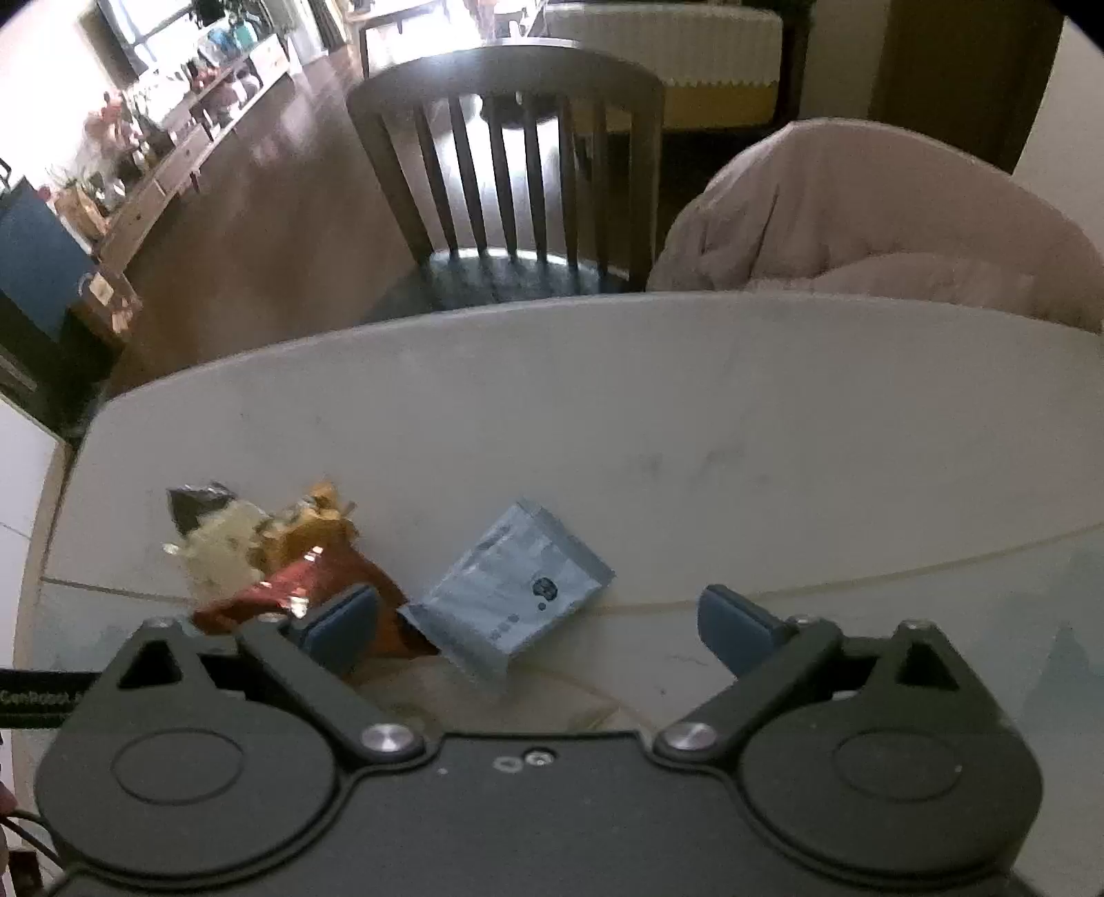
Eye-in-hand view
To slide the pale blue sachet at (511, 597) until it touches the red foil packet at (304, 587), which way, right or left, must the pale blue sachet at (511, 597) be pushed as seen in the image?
left
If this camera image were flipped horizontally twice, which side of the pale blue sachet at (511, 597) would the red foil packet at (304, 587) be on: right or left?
left
